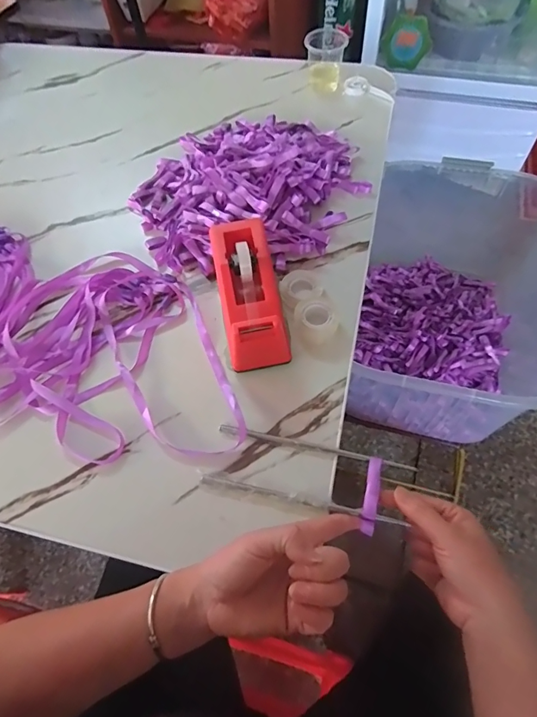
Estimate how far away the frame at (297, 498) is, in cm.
37.3
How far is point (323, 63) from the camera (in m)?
0.619
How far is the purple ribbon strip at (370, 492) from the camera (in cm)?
35.8
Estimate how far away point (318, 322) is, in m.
0.433
